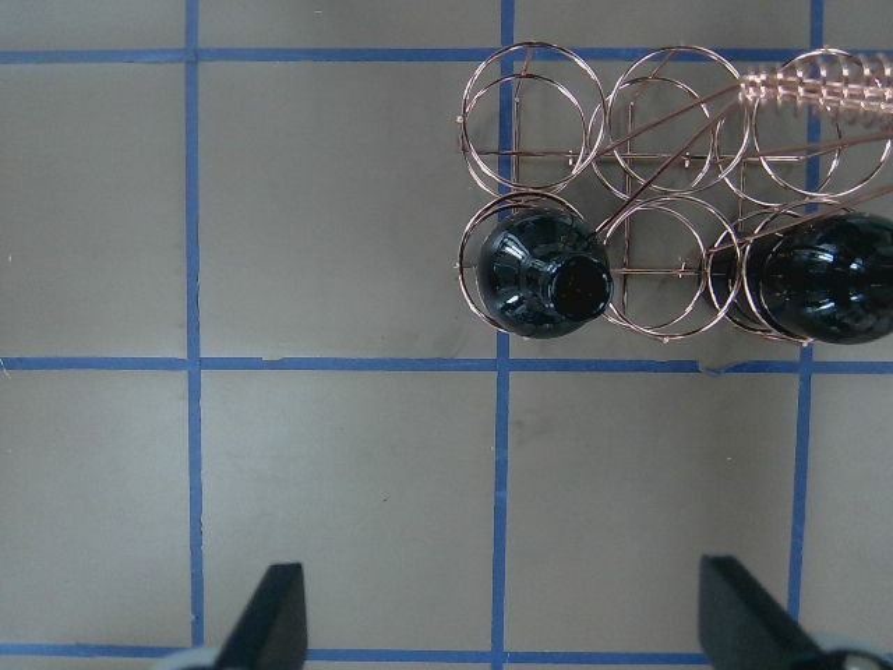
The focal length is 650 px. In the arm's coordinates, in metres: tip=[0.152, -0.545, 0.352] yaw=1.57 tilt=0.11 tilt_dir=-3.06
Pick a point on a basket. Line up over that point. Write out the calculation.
Basket: at (656, 113)
Going straight down, the gripper lands at: (471, 406)
Offset right in the picture ≈ 0.146 m
Offset up in the picture ≈ 0.222 m
Picture right, in the arm's axes = (cos(yaw), sin(yaw)) = (cos(1.57), sin(1.57)) = (0.001, 1.000)
Picture up, in the arm's axes = (-sin(yaw), cos(yaw)) = (-1.000, 0.001)
Move = offset right × picture right + offset up × picture up = 0.146 × (0.001, 1.000) + 0.222 × (-1.000, 0.001) = (-0.222, 0.146) m
Target = tip + move = (0.152, -0.545) + (-0.222, 0.146) = (-0.070, -0.399) m
Distance to move = √((-0.222)² + 0.146²) = 0.266 m
Lined up already (within 0.02 m)? 0.266 ≥ 0.02, so no
